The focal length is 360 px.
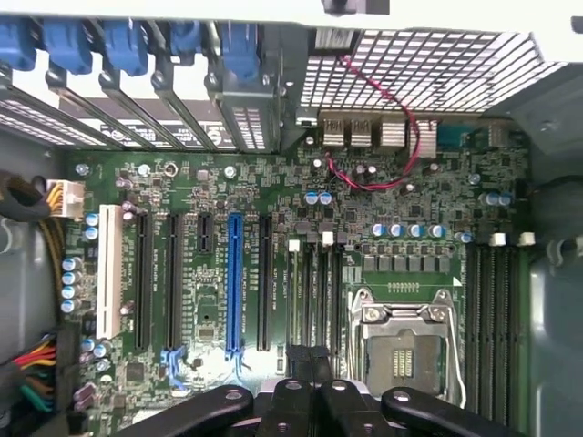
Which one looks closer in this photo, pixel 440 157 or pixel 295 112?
pixel 295 112

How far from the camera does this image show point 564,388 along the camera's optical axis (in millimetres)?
225

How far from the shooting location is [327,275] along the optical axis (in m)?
0.25

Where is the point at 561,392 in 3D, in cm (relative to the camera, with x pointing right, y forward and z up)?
(17.4, 22.7, -10.9)

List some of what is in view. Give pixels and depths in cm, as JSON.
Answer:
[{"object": "processor socket", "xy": [403, 344], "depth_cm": 24.6}]

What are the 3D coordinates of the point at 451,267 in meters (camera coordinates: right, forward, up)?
(0.113, 0.252, -0.031)

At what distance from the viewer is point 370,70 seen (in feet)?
0.53

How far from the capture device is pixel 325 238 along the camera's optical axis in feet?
0.75

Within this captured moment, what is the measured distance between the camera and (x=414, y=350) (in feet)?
0.81

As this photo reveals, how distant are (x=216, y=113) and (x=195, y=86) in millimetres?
24

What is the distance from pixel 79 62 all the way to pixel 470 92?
7.07 inches

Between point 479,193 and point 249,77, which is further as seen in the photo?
point 479,193

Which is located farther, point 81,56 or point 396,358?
point 396,358

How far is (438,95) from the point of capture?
19.0 centimetres

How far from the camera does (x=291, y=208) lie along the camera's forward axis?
0.25m

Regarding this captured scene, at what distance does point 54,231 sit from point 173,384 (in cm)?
13.0

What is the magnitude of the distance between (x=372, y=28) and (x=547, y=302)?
0.24 m

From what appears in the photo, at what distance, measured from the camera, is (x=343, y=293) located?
248mm
